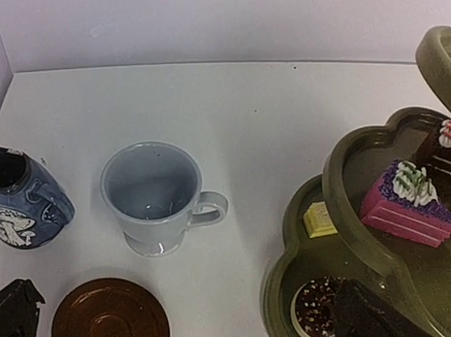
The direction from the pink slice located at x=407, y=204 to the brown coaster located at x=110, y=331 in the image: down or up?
Down.
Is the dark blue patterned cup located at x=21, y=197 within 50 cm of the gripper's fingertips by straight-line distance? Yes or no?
Yes.
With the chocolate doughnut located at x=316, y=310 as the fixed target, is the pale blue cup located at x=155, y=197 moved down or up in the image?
Down.
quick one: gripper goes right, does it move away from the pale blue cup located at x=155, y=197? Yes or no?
Yes.
